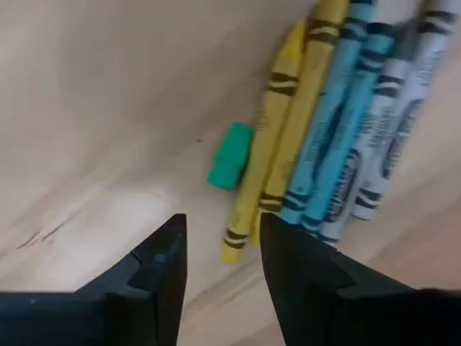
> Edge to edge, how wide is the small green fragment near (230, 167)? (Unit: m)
0.011 m
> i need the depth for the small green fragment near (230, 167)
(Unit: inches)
4.5 in
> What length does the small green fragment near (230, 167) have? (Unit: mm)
25 mm
